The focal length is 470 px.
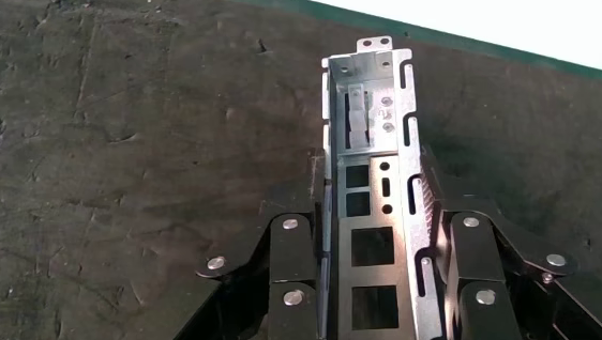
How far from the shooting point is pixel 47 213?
0.508 ft

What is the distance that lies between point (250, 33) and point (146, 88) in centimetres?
4.9

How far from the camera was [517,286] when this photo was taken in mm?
109

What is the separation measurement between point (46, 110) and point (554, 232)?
220 millimetres

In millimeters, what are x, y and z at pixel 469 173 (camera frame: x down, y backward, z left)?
(2, -212, -79)

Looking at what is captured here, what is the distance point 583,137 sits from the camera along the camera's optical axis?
24.2 centimetres

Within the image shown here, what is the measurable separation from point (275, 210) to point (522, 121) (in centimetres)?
16.1

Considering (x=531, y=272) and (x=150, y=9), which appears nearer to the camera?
(x=531, y=272)

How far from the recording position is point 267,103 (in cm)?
19.0

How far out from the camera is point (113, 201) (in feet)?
0.530

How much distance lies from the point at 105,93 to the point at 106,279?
0.215 feet

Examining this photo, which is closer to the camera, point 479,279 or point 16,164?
point 479,279

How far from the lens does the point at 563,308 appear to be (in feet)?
0.312

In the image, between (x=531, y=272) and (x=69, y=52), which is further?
(x=69, y=52)

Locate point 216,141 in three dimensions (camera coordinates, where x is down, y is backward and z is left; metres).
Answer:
(-0.011, -0.179, 0.031)

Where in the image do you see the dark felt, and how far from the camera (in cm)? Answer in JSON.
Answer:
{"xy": [49, 136], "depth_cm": 16.2}

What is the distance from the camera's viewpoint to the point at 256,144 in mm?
183

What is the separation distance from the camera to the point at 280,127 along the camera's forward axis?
0.617 feet
